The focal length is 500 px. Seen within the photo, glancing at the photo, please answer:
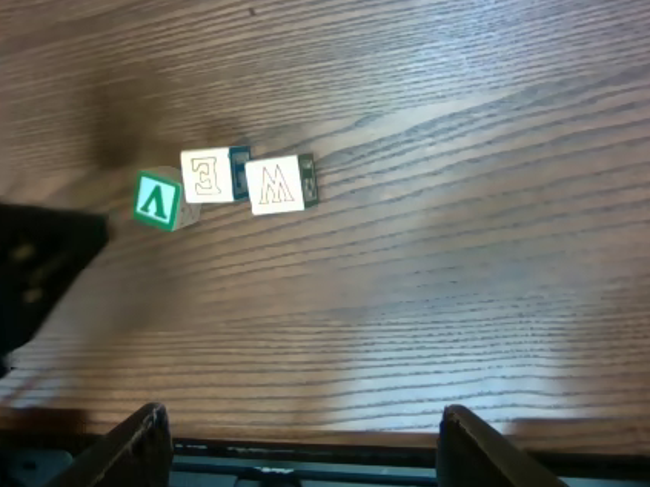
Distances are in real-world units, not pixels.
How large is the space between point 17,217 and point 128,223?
13.1 cm

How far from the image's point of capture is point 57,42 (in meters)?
0.316

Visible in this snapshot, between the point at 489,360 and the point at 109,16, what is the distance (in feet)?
1.013

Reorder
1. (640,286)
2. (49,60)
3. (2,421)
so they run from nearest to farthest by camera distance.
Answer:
1. (640,286)
2. (49,60)
3. (2,421)

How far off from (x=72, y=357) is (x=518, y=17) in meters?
0.372

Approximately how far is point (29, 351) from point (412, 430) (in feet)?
0.984

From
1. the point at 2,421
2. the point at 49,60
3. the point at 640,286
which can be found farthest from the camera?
the point at 2,421

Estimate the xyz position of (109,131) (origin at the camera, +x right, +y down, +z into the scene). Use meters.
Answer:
(-0.141, -0.074, 0.321)

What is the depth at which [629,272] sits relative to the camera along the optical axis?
26.1 cm

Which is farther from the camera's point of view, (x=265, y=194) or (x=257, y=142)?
(x=257, y=142)

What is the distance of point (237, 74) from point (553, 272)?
0.684 feet

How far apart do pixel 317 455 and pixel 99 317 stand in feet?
0.606

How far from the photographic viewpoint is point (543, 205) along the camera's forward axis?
10.40 inches

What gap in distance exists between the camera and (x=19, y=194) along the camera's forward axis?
1.153 feet

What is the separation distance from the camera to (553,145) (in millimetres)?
257

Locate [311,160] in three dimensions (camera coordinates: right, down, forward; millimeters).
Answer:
(-8, -47, 285)

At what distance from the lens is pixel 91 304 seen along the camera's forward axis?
0.357 meters

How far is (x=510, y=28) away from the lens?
9.85 inches

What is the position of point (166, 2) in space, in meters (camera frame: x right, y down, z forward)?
(-0.094, -0.143, 0.291)

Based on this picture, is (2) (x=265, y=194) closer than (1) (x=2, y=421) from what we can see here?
Yes

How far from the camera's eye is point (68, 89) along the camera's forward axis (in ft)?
1.055

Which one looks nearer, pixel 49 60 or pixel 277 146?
pixel 277 146

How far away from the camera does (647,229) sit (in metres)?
0.254
